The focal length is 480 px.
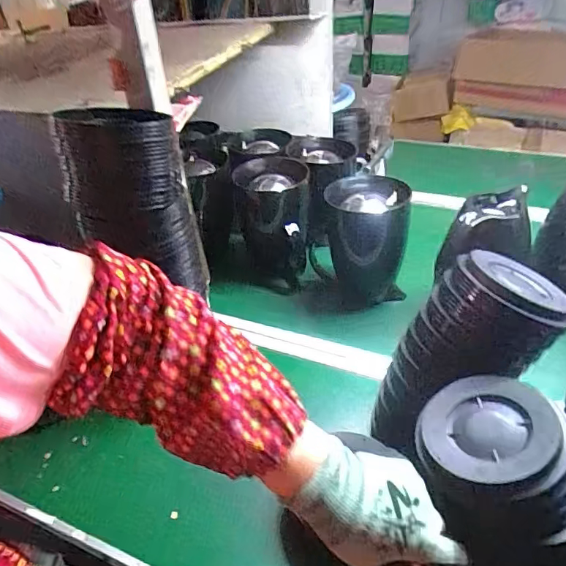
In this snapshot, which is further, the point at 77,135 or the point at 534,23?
the point at 534,23

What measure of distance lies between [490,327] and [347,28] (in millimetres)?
1651

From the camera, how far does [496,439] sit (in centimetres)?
40.3

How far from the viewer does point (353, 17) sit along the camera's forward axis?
1.723 meters

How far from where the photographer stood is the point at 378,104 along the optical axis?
1318 millimetres

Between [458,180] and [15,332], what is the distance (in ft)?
3.892

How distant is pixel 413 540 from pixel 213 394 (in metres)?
0.184

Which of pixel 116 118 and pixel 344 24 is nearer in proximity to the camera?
pixel 116 118

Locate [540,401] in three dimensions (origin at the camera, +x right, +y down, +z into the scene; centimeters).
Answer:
(22.0, 10.1, 40.7)

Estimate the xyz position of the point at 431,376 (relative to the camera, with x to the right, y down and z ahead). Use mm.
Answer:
(160, 101, 510)

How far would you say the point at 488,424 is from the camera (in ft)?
1.367

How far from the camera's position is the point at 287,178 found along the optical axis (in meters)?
0.771

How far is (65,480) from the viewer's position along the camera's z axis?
553mm

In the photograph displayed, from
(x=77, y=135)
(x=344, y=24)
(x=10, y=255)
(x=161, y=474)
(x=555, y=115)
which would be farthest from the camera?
(x=555, y=115)

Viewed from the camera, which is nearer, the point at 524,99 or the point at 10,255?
the point at 10,255

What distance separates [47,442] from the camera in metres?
0.587

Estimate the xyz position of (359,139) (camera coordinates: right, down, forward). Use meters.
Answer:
(0.168, -0.317, 1.048)

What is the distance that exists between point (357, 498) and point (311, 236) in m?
0.480

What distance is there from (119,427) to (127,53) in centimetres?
44.2

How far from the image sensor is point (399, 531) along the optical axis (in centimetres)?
35.6

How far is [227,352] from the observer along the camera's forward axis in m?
0.384

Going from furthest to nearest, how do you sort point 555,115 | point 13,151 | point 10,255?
point 555,115 → point 13,151 → point 10,255

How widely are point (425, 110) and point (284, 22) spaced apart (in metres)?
1.372
